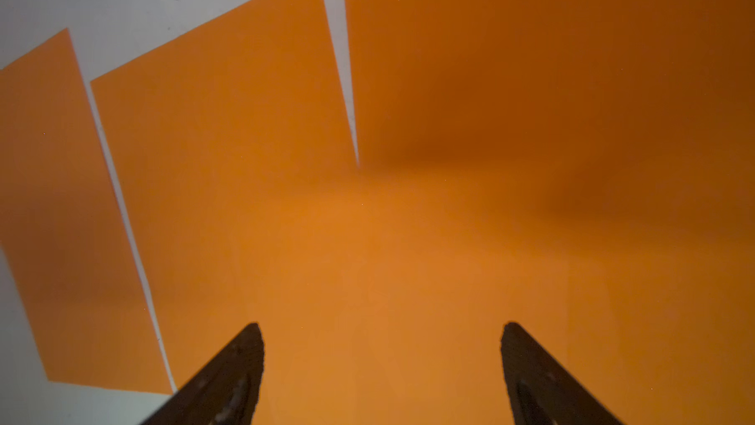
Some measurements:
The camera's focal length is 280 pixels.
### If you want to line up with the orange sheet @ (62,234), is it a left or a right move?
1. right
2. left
2

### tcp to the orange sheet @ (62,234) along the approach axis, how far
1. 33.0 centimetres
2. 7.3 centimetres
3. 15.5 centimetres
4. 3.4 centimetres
3

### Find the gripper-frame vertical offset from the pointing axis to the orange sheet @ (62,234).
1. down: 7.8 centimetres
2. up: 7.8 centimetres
1

